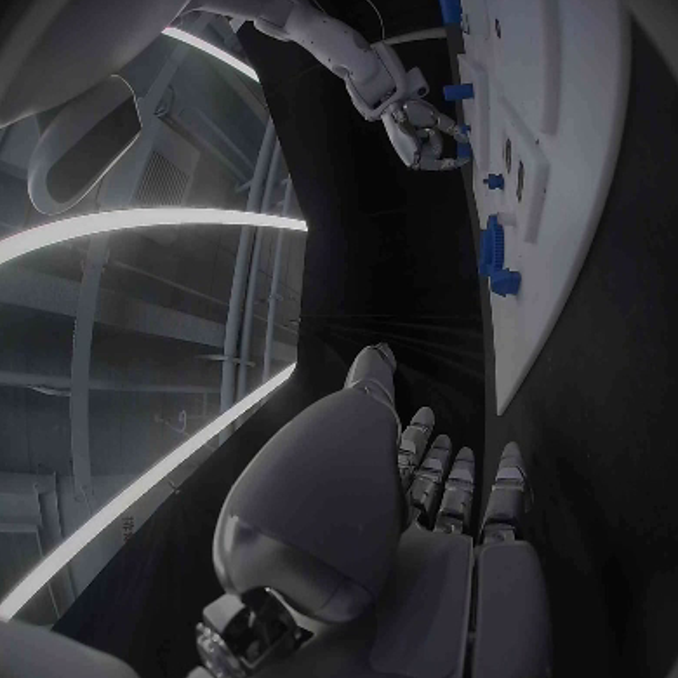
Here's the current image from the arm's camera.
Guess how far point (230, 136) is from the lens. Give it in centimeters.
246.5 cm
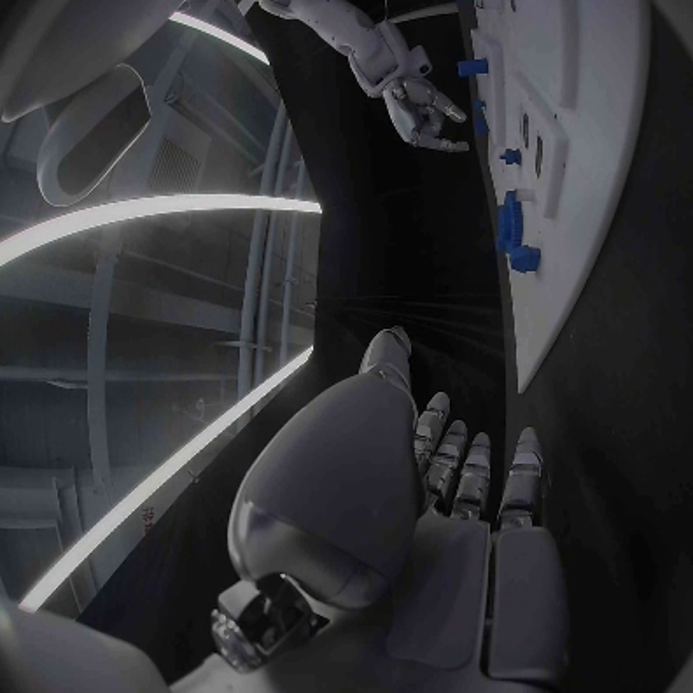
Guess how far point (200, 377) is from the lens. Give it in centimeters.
216.0 cm
